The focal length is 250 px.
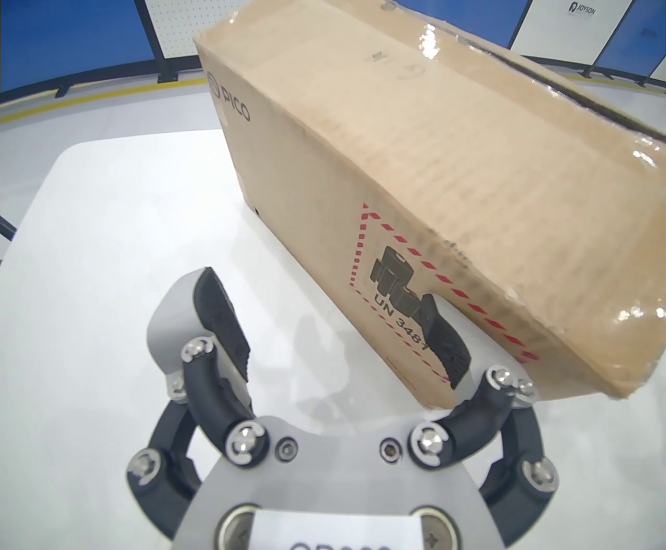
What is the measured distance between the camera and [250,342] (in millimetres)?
225

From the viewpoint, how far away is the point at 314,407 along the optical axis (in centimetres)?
20.2

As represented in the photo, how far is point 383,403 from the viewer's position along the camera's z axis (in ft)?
0.680

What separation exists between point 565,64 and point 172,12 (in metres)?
3.667

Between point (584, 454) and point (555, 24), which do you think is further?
point (555, 24)

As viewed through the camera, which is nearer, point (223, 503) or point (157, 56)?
point (223, 503)

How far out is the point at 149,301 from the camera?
0.776ft

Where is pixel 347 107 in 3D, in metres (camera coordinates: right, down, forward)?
(0.004, -0.078, 0.113)

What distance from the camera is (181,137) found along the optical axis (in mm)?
362

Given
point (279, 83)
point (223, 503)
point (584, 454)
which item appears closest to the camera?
point (223, 503)

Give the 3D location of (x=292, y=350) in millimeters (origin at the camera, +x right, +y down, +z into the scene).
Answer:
(-41, 68, 224)

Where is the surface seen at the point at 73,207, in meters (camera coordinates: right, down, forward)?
(-0.326, -0.084, 0.284)

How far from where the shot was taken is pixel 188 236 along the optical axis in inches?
10.91

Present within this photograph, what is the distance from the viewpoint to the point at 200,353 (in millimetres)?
75

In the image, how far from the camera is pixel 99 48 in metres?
1.380

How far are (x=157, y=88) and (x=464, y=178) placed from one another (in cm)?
230.6

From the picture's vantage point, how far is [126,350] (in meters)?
0.213

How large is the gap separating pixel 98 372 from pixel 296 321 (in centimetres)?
17.6

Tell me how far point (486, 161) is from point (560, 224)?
1.39 inches

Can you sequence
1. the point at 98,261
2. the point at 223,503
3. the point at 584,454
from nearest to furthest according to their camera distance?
the point at 223,503
the point at 584,454
the point at 98,261

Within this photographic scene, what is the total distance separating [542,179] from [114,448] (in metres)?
0.312

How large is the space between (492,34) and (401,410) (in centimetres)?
314.6

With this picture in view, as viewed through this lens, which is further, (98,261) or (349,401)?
(98,261)
